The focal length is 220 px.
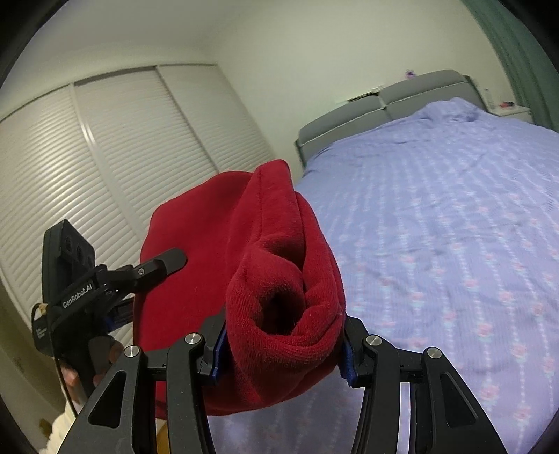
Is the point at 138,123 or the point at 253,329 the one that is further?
the point at 138,123

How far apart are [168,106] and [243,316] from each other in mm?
2031

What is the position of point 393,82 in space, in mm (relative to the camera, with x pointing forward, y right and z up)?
(1428, 1044, 1474)

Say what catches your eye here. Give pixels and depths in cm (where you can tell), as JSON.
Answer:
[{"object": "lavender flowered sheet", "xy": [454, 217], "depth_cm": 34.3}, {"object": "nightstand", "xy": [510, 109]}, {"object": "red garment", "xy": [279, 279], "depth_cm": 8.2}]

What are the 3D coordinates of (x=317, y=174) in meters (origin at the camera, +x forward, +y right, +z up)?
(1.408, 0.241, 0.444)

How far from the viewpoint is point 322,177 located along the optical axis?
1235 millimetres

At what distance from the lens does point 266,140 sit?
2.349m

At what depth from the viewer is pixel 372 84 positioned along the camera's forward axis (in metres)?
1.528

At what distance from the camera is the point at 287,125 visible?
214.2cm

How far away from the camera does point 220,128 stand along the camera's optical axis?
1847 millimetres

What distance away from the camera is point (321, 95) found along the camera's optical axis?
1.801m

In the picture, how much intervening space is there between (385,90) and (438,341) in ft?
6.617

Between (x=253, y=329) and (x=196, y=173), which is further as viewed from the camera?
(x=196, y=173)

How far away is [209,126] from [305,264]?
2.068 m

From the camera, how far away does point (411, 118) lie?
1174 mm

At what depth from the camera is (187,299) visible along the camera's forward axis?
0.132 metres

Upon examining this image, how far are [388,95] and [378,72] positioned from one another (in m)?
0.326

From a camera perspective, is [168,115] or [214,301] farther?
[168,115]
